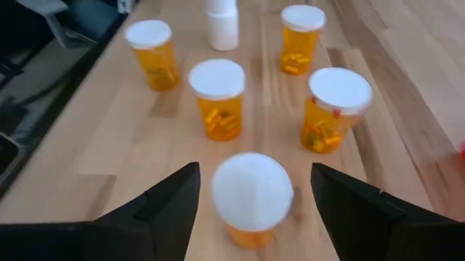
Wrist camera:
If the gripper must avoid moving toward the pill bottle seen at x=338, y=101, should it shift right or left in the camera image?
1) right 2) left
=> 2)
Which of the white cap seen at x=252, y=192 or the pill bottle seen at x=338, y=101 leaves more empty space between itself and the bottom of the image?
1) the white cap 2) the pill bottle
=> 2)
For the shortest reach from an image edge to the pill bottle seen at x=338, y=101, should the arm enter from the left or right edge?
1) right 2) left
=> 1)
